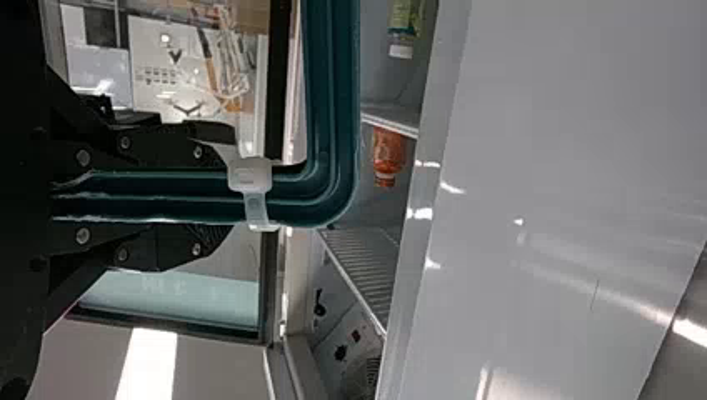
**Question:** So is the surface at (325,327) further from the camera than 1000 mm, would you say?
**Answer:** no

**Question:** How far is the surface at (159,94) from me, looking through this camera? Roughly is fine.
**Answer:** That's 713 mm.

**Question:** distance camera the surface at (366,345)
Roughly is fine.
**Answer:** Roughly 818 mm.

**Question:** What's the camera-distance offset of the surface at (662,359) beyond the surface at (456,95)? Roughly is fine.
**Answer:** By about 244 mm.

